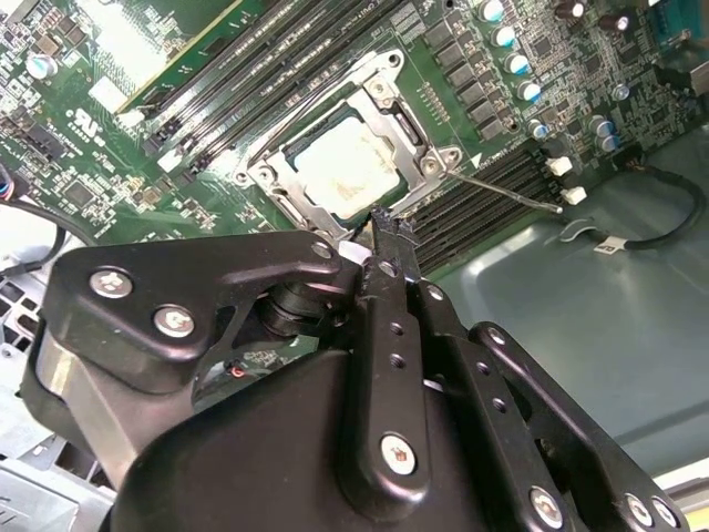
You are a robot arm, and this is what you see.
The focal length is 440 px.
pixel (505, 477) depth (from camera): 6.6 cm.
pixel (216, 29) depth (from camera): 16.4 cm.
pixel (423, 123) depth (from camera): 21.4 cm.
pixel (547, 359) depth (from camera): 19.1 cm.
